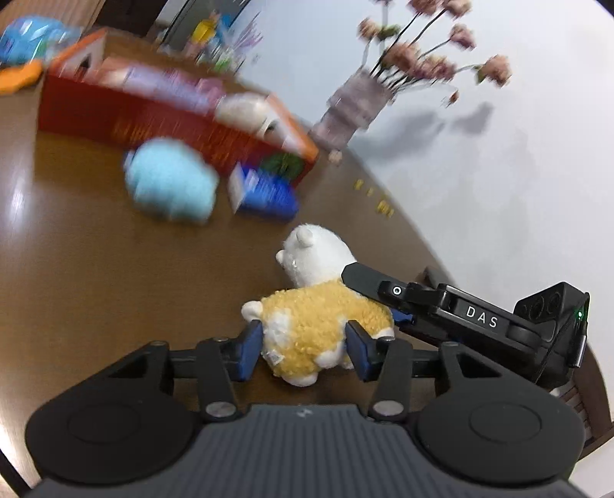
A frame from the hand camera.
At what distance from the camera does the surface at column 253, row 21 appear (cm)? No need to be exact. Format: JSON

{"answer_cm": 177}

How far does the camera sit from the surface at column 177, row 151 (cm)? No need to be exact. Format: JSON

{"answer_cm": 22}

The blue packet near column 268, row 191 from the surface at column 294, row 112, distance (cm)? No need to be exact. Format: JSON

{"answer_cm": 111}

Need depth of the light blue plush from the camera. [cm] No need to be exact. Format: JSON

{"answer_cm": 20}

